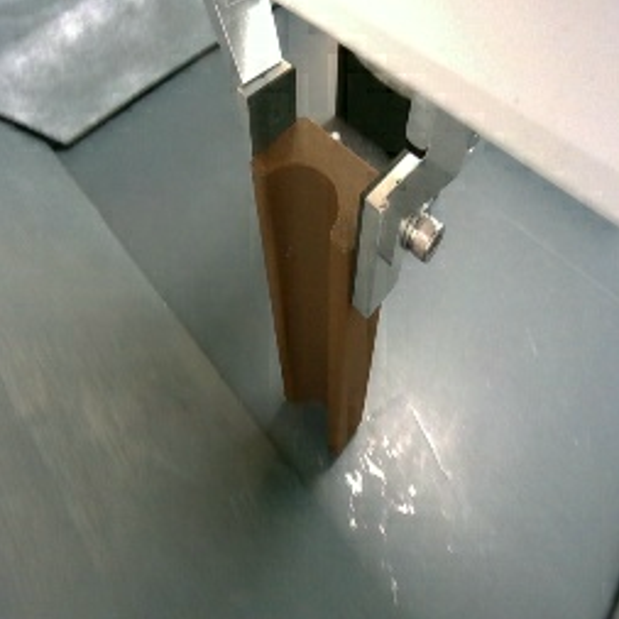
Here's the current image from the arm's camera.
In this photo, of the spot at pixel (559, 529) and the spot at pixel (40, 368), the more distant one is the spot at pixel (559, 529).
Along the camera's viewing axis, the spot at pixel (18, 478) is 14.8 cm out.
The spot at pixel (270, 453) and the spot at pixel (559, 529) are 17.9 cm apart.
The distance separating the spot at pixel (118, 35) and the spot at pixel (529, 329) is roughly 44.0 cm.
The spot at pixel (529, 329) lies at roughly 28.9 cm from the camera.
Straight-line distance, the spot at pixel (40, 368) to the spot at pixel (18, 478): 5.3 cm.
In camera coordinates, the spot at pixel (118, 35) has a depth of 38.9 cm.
